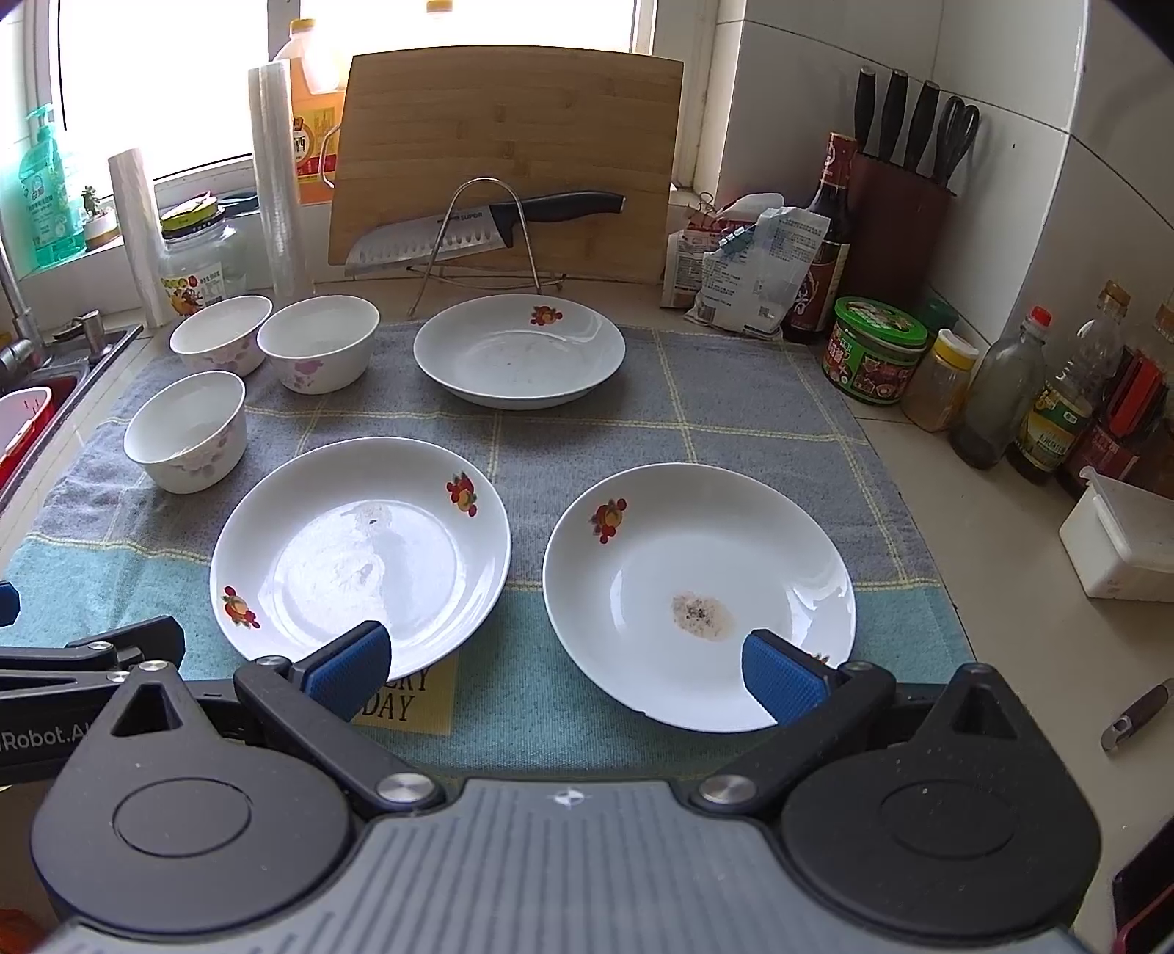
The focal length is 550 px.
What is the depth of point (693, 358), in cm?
51.1
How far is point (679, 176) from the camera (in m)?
0.627
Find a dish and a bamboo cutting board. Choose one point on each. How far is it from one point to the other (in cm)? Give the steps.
Dish: pixel (507, 352), depth ≈ 48.6 cm
Bamboo cutting board: pixel (544, 120), depth ≈ 44.9 cm
Difference across the image ≈ 24.7 cm
Depth difference = 48.6 - 44.9 = 3.7 cm
Distance = sqrt(difference across the image^2 + depth difference^2) = sqrt(24.7^2 + 3.7^2) = 25.0 cm
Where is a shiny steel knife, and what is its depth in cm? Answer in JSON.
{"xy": [486, 227], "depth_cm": 48.9}
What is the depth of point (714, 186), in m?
0.555
